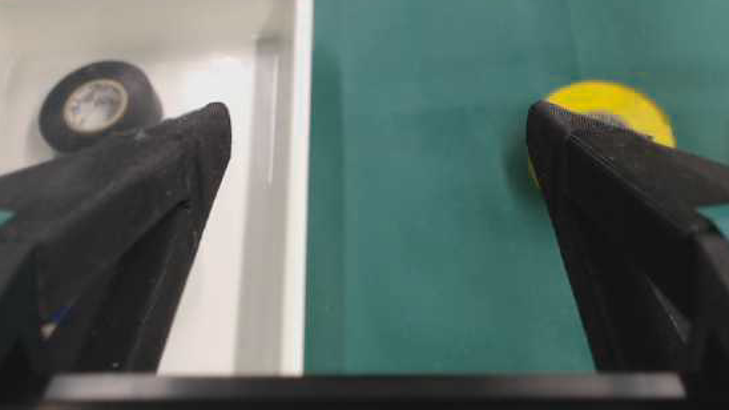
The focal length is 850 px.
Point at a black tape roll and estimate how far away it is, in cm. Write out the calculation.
Pixel: (105, 99)
Endpoints: (39, 122), (149, 84)
Span in the image = √((149 - 39)² + (122 - 84)²) = 116 px
Real span ≈ 6.7 cm
Depth = focal length × real span / span in the image = 850 × 6.7 / 116 = 49.1 cm
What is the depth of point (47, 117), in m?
0.491
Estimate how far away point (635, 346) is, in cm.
12.4
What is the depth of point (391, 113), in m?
0.493
